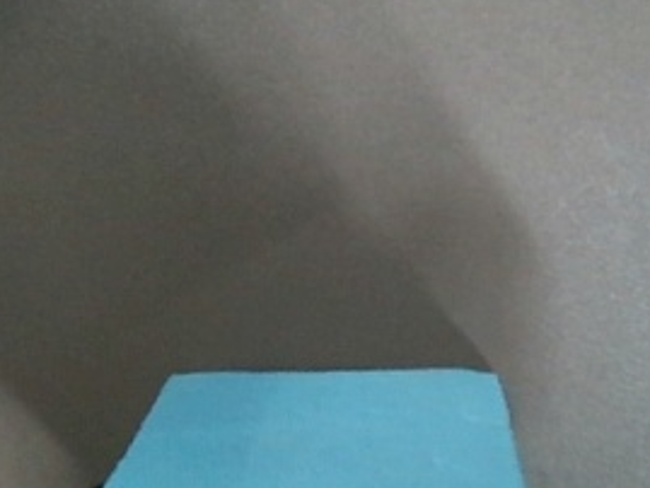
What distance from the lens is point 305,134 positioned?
166 millimetres

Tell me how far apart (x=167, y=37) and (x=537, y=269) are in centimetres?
7.7

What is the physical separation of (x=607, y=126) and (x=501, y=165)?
0.020m

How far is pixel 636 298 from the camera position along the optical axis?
0.169 metres

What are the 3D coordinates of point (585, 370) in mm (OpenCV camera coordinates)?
(49, 24, 174)

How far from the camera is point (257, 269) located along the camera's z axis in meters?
0.173

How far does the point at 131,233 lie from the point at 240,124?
0.029 metres

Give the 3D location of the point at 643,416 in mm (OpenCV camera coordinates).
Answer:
(61, 33, 175)

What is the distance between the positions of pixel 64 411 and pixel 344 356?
55 mm

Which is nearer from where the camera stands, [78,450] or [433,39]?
[433,39]

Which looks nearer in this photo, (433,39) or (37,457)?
(433,39)

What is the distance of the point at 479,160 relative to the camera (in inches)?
6.48

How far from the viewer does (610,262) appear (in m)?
0.168

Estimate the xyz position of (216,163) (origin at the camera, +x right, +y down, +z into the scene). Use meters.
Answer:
(-0.019, -0.015, 0.168)

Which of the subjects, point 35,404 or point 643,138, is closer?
point 643,138

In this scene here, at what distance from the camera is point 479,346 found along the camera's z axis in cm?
17.4

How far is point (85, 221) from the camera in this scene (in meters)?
0.173

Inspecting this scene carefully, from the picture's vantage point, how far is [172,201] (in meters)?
0.171

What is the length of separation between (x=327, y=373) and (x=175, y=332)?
0.029 m

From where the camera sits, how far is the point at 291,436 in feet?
0.490
